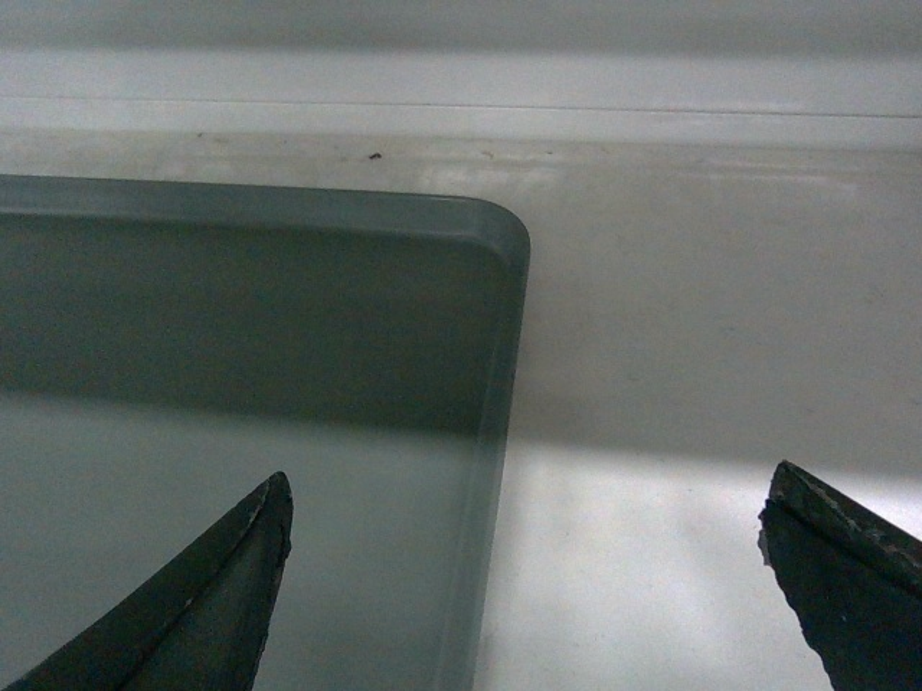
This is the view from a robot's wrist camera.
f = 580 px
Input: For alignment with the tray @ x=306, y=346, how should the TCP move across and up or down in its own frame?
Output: left 0.08 meters, then down 0.04 meters
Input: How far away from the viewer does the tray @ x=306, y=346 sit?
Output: ~0.23 meters
